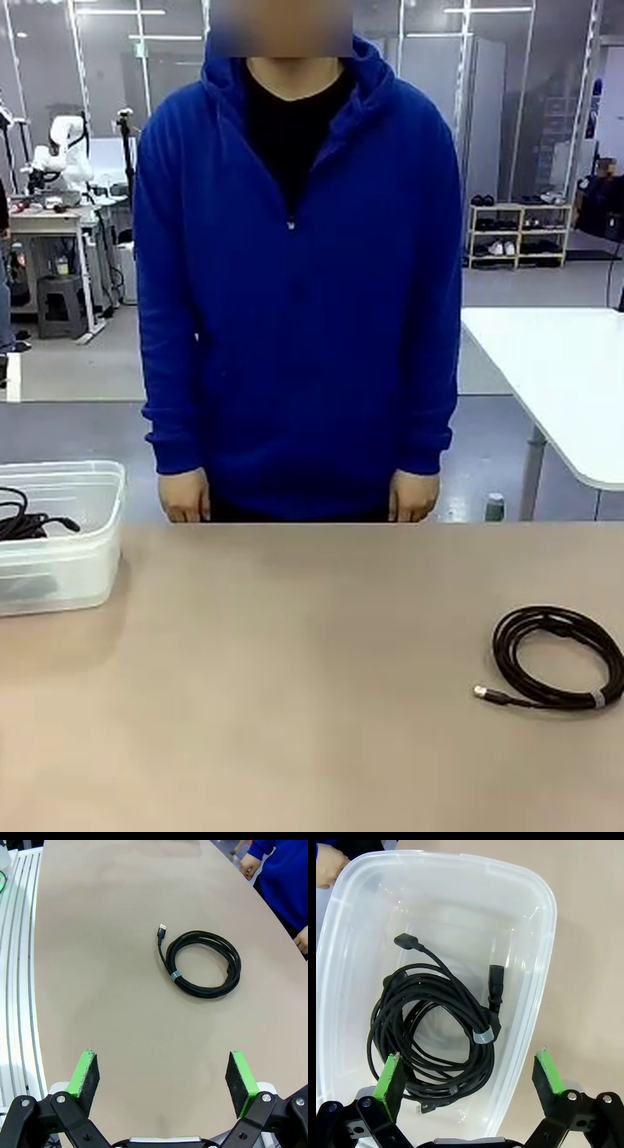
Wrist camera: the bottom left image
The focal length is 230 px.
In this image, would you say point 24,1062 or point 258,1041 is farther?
point 24,1062

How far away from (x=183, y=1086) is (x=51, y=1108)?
0.252m

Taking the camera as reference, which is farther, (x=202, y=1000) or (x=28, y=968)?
(x=28, y=968)

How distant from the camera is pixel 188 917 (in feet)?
1.566

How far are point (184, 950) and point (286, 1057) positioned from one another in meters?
0.273

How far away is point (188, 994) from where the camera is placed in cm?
38.4

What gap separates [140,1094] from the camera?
11.62 inches

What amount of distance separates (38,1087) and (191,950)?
40.7 cm

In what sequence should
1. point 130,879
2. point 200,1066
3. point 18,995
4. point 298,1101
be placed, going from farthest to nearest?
point 130,879
point 18,995
point 200,1066
point 298,1101

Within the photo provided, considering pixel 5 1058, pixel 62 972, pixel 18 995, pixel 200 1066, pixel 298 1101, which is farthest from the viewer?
pixel 18 995

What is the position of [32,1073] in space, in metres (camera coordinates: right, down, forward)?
(-0.248, 0.161, 0.410)

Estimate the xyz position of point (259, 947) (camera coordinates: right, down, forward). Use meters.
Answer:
(0.234, -0.103, 0.474)

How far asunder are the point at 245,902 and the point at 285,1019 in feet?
1.095

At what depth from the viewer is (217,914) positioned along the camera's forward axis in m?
0.502

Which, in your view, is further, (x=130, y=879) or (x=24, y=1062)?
(x=130, y=879)

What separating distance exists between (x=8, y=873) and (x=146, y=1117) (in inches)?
36.76

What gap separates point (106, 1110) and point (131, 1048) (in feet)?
0.315

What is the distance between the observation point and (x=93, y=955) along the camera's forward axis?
0.389 metres

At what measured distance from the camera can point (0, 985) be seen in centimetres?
48.3

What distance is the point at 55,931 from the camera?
402 mm

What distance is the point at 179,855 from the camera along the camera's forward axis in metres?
0.619

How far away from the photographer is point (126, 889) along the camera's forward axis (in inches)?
19.31

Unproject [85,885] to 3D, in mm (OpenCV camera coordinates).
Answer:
(-157, -251, 480)
